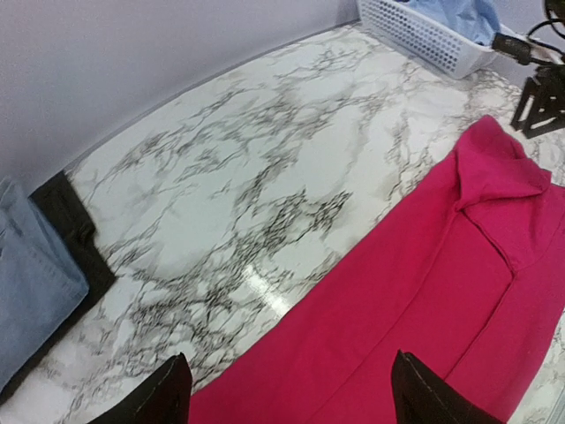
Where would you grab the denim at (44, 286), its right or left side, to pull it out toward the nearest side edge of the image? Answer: Left
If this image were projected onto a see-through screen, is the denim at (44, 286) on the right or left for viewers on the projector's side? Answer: Left
